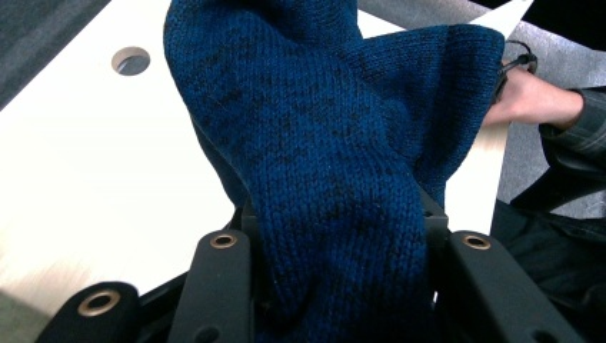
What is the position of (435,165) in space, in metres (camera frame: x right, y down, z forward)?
(0.048, -0.002, 0.113)

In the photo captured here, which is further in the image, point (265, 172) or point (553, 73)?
point (553, 73)

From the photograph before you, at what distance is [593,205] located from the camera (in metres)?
1.180

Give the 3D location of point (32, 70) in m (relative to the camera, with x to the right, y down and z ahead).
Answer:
(-1.011, -0.377, 1.150)

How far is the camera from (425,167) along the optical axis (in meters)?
0.117

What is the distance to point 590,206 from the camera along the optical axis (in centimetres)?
117.5

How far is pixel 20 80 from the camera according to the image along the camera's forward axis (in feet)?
3.703

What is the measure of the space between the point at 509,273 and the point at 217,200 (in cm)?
32.8

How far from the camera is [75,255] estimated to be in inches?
12.68

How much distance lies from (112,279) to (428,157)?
0.337 meters

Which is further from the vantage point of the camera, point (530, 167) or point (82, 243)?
point (530, 167)

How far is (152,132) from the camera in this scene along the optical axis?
1.245ft

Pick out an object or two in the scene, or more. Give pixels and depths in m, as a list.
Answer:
- blue knit (336, 177): 0.074 m

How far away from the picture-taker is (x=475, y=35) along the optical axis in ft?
0.303

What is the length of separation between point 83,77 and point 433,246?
47.2 cm

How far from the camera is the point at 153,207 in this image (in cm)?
34.7

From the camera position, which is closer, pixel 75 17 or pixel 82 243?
pixel 82 243

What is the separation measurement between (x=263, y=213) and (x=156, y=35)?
456 millimetres
